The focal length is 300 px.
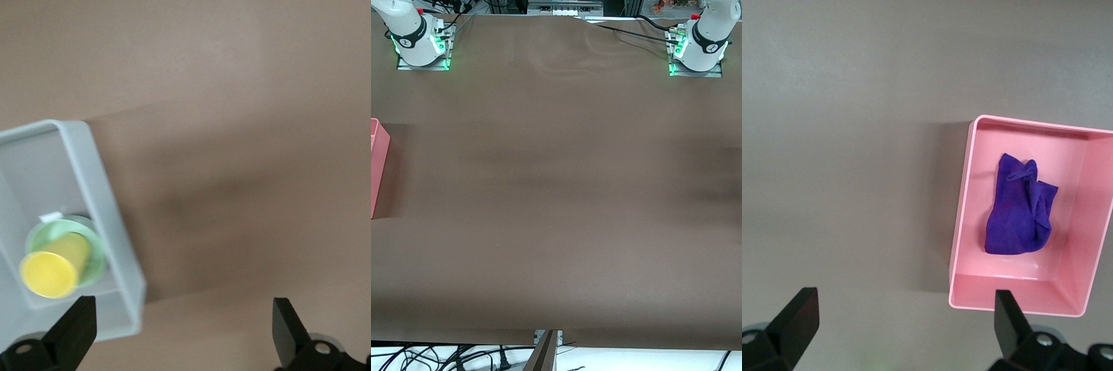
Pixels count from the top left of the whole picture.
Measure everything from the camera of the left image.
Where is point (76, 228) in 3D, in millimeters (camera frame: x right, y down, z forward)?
(-164, 65, 465)

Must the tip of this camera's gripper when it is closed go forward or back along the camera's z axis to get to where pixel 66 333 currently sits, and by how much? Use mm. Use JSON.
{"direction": "back", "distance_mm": 43}

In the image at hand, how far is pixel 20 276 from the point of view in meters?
0.526

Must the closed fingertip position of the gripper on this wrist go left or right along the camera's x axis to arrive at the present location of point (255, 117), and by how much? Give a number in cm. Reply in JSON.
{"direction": "right", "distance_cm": 10.5}

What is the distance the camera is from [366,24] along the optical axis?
0.391m

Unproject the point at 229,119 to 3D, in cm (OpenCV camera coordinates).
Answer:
(6.6, -9.8, 44.3)

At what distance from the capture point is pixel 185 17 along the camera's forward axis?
0.405 m

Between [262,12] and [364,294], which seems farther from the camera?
[364,294]

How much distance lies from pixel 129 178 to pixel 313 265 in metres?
0.350

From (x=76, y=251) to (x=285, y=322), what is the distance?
345 millimetres

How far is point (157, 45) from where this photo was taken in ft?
1.374

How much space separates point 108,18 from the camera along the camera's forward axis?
1.352ft

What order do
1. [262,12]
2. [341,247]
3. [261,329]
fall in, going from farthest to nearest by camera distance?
1. [261,329]
2. [341,247]
3. [262,12]

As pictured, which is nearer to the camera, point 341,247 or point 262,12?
point 262,12

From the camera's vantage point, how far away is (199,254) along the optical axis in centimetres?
52.0

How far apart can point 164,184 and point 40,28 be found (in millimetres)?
276

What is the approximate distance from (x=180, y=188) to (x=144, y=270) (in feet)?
0.553

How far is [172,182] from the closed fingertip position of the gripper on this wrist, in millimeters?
324

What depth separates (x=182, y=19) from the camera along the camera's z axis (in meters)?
0.406

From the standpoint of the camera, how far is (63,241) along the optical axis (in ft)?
1.376

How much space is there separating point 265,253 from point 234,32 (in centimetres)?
35.1

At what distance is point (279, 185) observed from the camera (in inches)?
18.52

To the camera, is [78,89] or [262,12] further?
[78,89]

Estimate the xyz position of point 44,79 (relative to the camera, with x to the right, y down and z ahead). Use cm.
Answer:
(-20.2, -15.3, 44.3)

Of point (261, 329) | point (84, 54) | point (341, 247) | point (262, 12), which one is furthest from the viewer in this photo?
point (261, 329)

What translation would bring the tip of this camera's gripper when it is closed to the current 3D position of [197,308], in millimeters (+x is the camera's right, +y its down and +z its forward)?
(22, 167, 392)

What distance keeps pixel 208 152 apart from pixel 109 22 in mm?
225
